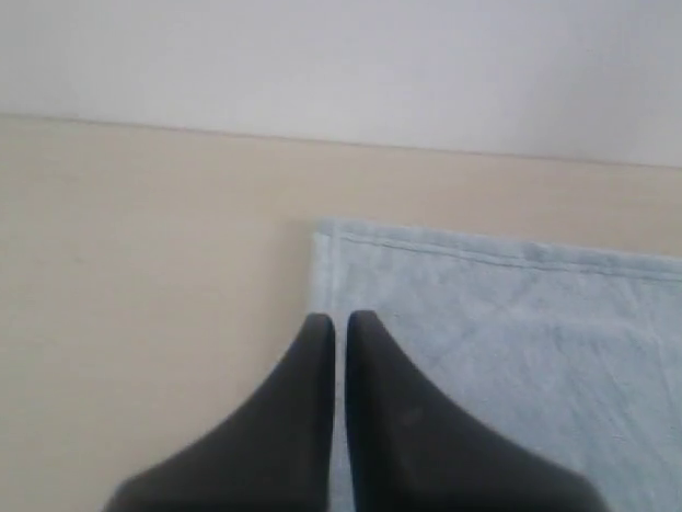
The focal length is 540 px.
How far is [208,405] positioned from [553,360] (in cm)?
24.0

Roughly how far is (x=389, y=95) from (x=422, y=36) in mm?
66

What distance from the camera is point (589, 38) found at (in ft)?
1.383

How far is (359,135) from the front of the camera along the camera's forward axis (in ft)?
1.719

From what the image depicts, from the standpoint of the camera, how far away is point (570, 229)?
0.470 metres

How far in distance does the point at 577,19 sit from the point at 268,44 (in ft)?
0.794

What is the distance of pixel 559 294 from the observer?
42.6 centimetres

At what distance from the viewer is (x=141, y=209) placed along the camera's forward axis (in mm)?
456

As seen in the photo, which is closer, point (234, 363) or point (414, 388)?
point (414, 388)

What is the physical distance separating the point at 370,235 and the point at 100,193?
0.235 metres

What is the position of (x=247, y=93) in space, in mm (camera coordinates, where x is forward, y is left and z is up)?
(487, 85, 148)

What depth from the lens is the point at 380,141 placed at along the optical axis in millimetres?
529

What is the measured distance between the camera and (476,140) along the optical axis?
20.57 inches

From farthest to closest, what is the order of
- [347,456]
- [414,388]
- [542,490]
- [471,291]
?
[471,291], [347,456], [414,388], [542,490]

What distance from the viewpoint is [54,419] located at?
13.63 inches

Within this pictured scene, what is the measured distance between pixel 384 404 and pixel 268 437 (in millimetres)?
19

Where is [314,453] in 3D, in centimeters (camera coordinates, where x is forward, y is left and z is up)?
(6.6, 0.3, -2.3)

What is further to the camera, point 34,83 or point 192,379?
point 34,83

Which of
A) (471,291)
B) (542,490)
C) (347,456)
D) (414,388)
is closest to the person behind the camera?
(542,490)

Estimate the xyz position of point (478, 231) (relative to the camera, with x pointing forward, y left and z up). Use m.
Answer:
(0.464, -0.119, 0.021)

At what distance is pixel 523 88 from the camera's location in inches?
18.37

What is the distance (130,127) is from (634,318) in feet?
1.544
